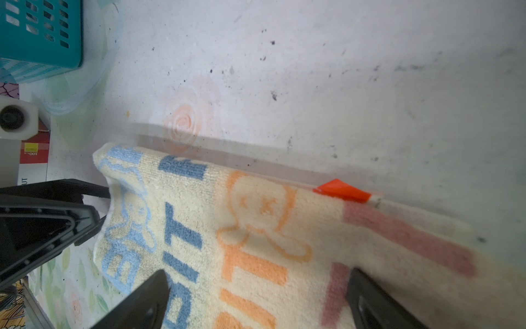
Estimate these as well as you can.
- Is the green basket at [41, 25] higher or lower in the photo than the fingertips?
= Higher
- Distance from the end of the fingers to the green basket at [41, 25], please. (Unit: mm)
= 330
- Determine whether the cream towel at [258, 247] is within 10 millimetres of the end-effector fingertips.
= No
